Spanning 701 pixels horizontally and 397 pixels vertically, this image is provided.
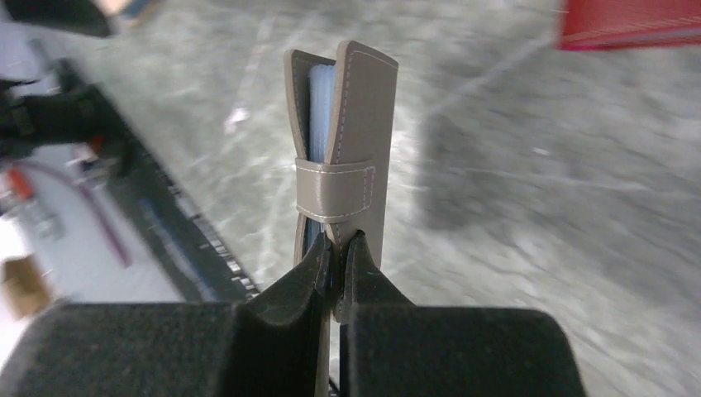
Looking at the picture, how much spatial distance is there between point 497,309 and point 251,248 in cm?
32.9

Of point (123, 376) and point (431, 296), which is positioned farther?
point (431, 296)

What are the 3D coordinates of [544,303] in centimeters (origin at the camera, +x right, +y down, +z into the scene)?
(10.4, 5.9, 19.8)

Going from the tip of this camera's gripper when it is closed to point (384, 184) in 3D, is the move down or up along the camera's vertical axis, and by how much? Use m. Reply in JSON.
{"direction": "up", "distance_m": 0.024}

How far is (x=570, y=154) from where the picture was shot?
177 millimetres

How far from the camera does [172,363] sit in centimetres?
3.0

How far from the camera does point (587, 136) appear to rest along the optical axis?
0.17 m

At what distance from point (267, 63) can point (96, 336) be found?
0.28 meters

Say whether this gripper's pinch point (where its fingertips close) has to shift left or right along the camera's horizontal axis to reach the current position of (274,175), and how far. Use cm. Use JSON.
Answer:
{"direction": "left", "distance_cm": 6.3}

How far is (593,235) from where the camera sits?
0.18 m

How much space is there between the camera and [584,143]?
0.17 m

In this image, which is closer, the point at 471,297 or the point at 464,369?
the point at 464,369

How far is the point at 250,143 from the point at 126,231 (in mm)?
301

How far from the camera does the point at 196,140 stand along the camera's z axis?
358 millimetres

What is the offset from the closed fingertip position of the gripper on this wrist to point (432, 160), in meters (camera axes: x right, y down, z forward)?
(0.052, -0.041, 0.070)

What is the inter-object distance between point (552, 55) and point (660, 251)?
0.343 ft

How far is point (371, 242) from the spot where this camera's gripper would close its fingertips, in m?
0.01

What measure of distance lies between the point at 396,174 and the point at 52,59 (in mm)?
594

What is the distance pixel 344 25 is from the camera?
235 mm

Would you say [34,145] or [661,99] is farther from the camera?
[34,145]

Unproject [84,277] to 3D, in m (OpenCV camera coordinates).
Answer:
(-0.488, 0.144, 0.636)

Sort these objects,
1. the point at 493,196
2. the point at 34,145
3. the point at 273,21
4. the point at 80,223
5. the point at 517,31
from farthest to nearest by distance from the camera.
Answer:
the point at 80,223 > the point at 34,145 > the point at 273,21 > the point at 493,196 > the point at 517,31

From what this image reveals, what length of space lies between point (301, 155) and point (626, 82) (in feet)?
0.49

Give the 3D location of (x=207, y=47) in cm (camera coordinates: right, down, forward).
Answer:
(-13.4, -13.4, 32.0)

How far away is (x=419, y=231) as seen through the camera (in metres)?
0.23

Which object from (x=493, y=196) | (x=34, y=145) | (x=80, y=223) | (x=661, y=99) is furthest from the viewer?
(x=80, y=223)

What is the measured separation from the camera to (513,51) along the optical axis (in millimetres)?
182
